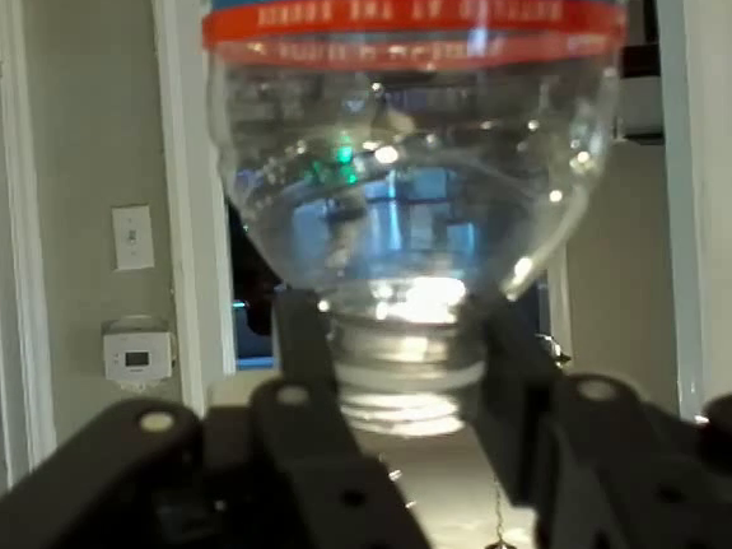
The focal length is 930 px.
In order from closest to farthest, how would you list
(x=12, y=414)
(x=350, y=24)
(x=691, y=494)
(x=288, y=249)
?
(x=691, y=494) → (x=350, y=24) → (x=288, y=249) → (x=12, y=414)

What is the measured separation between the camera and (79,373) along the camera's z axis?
5.198 ft

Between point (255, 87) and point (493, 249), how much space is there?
44 mm

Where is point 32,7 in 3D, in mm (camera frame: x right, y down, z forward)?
(-555, -447, 1485)

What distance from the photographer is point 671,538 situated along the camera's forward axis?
0.10 m

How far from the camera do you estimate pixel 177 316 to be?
1.57 m

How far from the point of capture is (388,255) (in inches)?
5.63

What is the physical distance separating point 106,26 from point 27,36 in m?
0.13

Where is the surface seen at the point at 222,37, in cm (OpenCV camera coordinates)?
(-2.1, -3.5, 13.6)

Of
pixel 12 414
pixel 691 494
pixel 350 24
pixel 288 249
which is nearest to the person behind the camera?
pixel 691 494

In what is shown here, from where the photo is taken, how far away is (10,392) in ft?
4.75

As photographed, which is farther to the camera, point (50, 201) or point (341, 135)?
point (50, 201)

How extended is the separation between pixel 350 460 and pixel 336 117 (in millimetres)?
52

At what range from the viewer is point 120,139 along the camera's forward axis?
5.045 ft

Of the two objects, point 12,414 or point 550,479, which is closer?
point 550,479

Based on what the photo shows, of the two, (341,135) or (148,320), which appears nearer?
(341,135)

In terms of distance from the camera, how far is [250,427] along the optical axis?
126 mm

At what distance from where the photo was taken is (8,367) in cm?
144.3

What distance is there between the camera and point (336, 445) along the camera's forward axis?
11.1 cm

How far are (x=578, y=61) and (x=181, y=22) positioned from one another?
4.835 ft

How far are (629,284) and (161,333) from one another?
2.59 meters

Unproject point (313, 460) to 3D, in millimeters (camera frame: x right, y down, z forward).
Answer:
(-6, 21, 105)
